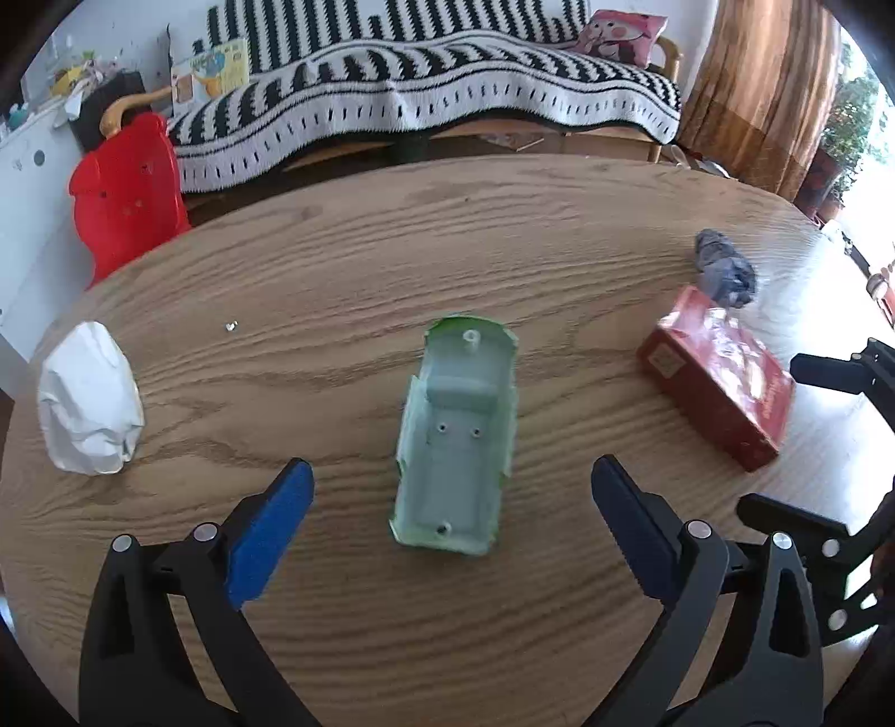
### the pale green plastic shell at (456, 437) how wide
I'd say 37 mm.

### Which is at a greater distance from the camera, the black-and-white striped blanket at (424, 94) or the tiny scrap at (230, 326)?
That would be the black-and-white striped blanket.

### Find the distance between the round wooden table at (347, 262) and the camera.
Depth: 185 mm.

